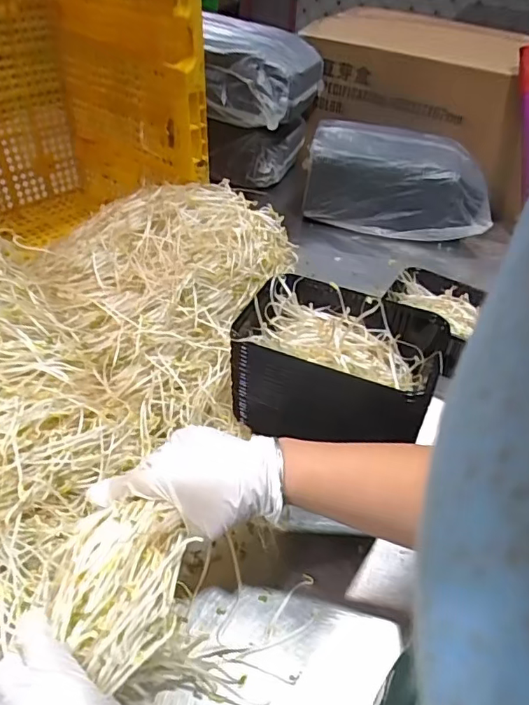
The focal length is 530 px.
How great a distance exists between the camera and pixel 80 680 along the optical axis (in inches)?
12.47

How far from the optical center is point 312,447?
412 millimetres

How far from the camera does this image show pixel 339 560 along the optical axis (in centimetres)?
48.7

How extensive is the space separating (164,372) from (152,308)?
0.078m

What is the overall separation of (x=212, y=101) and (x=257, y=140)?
0.107 m

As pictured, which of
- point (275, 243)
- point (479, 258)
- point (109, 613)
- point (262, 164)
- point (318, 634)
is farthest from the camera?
point (262, 164)

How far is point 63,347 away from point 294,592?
33.1cm

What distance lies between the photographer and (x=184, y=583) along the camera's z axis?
18.25 inches

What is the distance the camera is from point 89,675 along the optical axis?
32.9 cm

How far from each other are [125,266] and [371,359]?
1.105 feet

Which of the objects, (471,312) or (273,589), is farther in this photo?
(471,312)

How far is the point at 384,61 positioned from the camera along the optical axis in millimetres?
949

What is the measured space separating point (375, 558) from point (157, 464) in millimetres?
230

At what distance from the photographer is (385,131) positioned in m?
0.931

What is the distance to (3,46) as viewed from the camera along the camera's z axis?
0.778 metres

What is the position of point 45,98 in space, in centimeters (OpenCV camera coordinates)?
(-35.6, -41.1, 85.8)

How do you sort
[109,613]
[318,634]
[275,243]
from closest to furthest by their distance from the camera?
[109,613] → [318,634] → [275,243]

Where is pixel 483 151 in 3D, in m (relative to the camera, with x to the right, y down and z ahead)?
(0.420, -0.387, 1.017)

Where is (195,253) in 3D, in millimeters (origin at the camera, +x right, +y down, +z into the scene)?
(-86, -124, 661)

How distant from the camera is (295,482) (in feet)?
1.287

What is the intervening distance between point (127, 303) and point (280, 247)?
20.7cm

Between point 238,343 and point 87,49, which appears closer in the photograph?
point 238,343

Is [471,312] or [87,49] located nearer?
[471,312]
